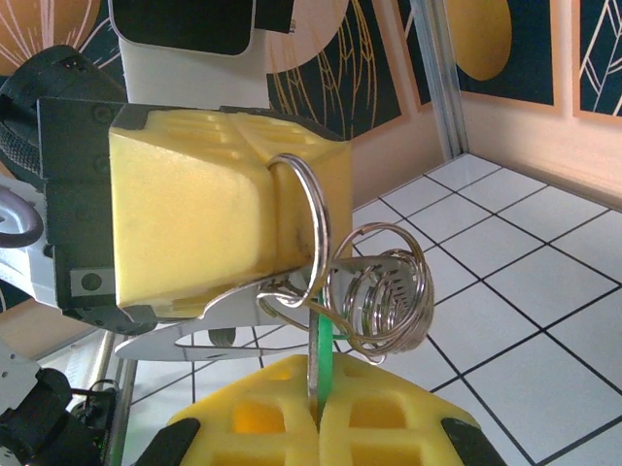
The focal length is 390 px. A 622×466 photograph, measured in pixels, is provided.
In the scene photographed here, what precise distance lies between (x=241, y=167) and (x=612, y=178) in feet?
2.00

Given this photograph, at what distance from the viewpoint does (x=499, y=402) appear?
35.9cm

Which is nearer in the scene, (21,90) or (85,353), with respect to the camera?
(21,90)

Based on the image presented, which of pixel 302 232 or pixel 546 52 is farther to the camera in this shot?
pixel 546 52

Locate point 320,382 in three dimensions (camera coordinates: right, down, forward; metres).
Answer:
(0.002, 0.028, 0.073)

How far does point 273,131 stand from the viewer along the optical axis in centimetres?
9.1

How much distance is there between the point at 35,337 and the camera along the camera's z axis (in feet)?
2.40

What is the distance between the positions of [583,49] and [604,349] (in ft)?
1.16

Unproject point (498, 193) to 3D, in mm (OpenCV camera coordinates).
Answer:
(301, -70, 614)

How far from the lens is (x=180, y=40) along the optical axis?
12.1 cm

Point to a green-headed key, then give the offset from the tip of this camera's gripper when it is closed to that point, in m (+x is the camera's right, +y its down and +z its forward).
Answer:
(322, 364), offset (0.000, -0.010, -0.020)

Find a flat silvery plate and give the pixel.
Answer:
(183, 332)

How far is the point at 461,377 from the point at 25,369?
1.549 feet

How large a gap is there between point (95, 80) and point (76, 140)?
95 millimetres

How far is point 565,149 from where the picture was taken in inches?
21.82

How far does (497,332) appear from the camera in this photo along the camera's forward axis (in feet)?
1.37

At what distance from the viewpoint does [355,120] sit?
0.73 metres

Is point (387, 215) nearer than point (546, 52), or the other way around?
point (546, 52)

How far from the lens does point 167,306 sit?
0.07m
